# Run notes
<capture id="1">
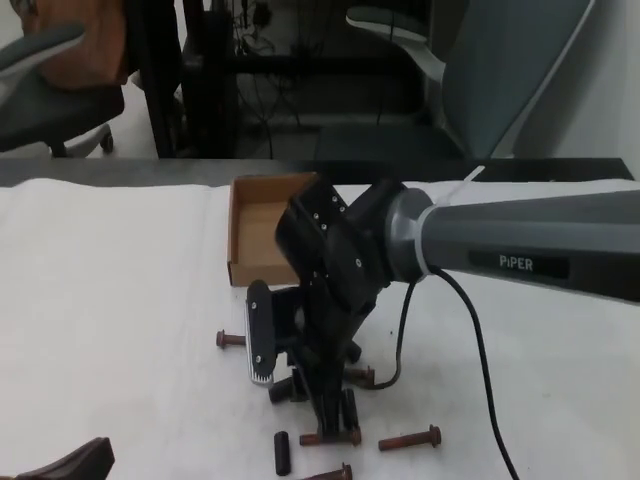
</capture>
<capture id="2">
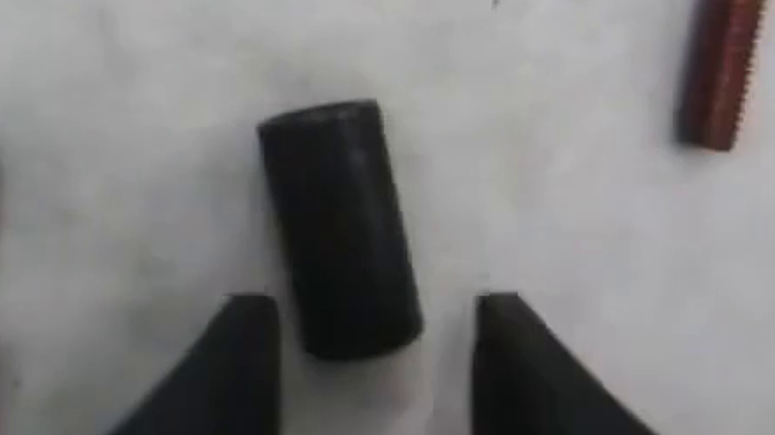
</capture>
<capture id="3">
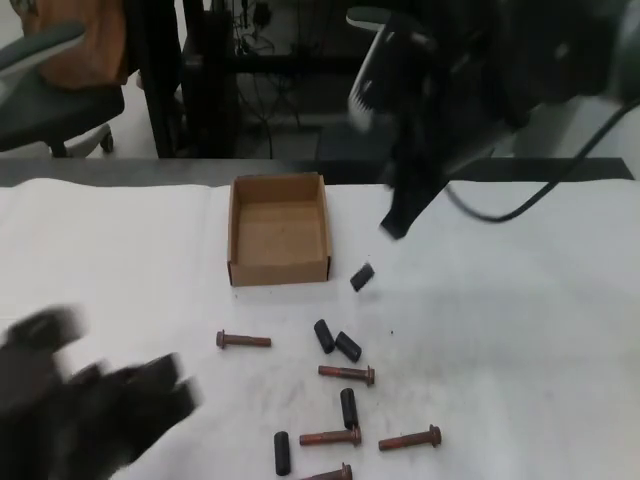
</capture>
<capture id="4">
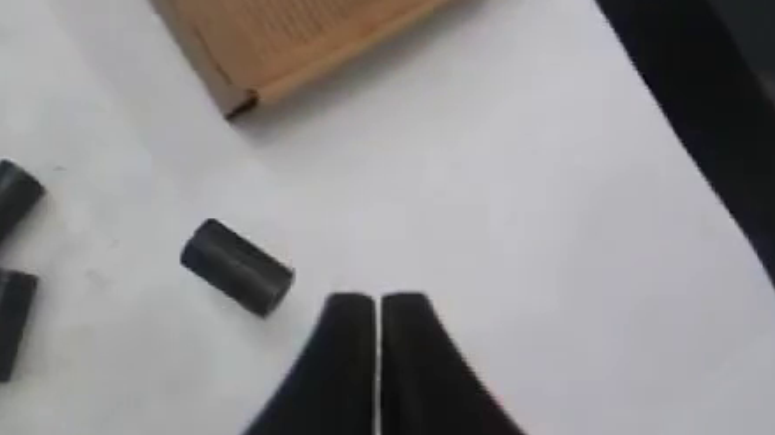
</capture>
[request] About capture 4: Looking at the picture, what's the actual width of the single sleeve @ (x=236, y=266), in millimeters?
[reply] Approx. 19 mm
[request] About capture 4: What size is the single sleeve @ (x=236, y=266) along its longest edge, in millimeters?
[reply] Approx. 39 mm
